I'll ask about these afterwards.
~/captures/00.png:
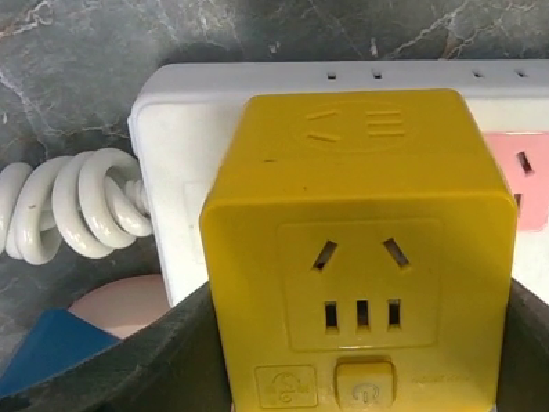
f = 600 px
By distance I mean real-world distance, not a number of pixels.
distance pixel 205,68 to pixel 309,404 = 0.10m
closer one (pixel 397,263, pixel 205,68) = Pixel 397,263
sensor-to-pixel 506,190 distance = 0.10m
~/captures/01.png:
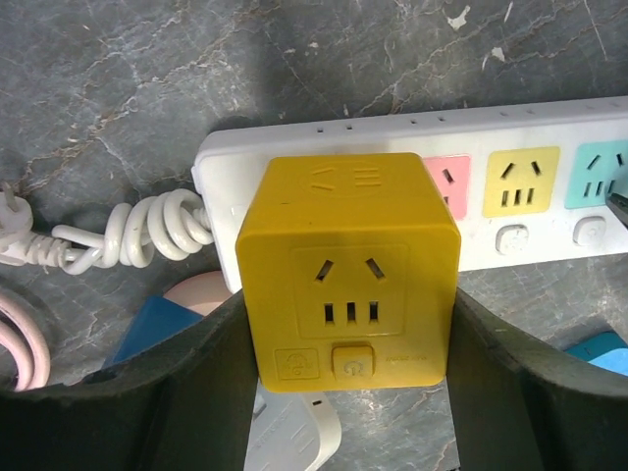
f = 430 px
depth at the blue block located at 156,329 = 0.20m
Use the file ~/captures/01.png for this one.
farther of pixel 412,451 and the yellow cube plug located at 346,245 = Pixel 412,451
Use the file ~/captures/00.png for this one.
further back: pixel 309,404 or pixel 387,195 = Pixel 309,404
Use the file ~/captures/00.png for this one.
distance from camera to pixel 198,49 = 0.19m
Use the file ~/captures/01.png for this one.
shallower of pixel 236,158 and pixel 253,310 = Pixel 253,310
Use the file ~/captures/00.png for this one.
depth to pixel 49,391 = 0.08m
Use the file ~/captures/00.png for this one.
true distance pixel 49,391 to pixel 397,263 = 0.06m
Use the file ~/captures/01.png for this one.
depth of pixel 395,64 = 0.19m
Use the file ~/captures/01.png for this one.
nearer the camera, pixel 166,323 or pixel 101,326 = Pixel 166,323
